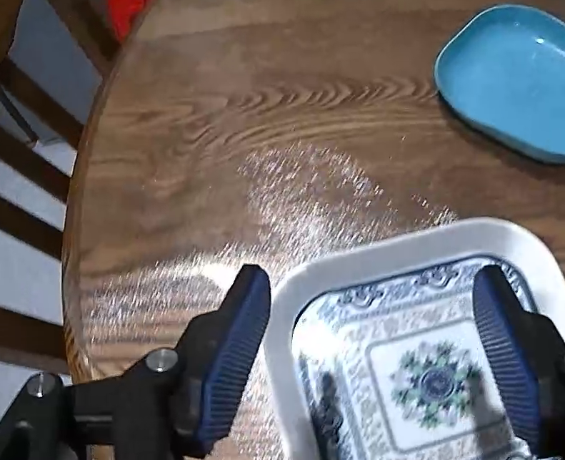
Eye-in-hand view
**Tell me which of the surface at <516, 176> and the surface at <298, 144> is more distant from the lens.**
surface at <298, 144>

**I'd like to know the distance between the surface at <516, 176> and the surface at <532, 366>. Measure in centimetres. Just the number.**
19

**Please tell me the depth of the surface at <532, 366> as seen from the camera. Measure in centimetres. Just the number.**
7

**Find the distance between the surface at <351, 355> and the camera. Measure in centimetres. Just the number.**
21

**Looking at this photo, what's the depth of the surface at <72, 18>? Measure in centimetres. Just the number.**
40

